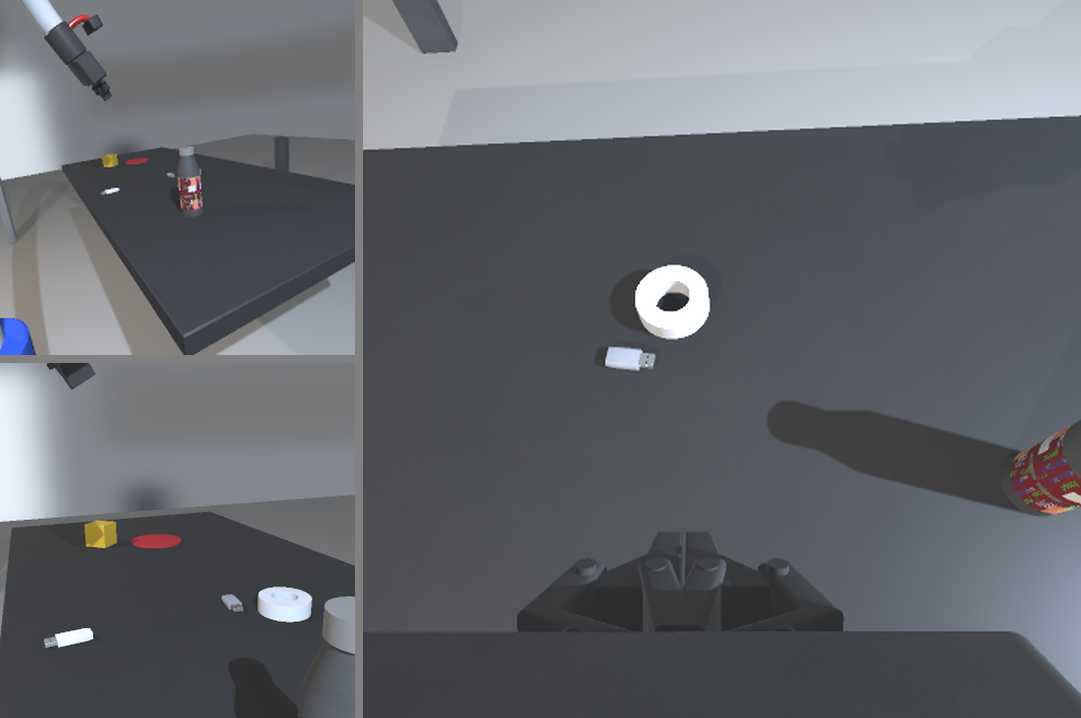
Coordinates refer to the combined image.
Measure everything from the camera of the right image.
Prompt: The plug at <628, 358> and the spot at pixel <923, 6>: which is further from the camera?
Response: The spot at pixel <923, 6>.

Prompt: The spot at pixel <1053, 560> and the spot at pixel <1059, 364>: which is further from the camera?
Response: The spot at pixel <1059, 364>.

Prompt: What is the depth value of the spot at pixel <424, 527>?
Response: 38.6 centimeters.

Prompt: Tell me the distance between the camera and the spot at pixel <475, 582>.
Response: 36.8 centimeters.

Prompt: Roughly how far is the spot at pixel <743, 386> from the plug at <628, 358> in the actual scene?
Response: 9.8 centimeters.

